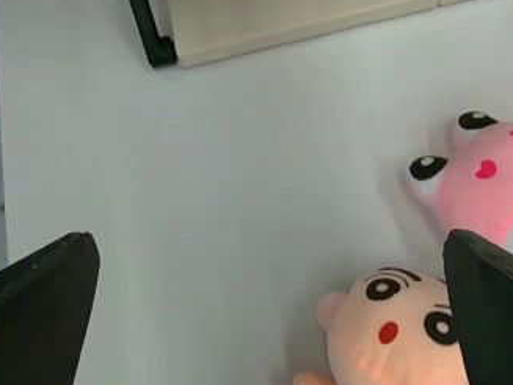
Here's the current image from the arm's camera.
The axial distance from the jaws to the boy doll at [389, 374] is 6.3 cm.
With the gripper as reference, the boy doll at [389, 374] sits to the right.
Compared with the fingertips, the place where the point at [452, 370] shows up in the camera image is lower.
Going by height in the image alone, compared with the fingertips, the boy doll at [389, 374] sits lower.
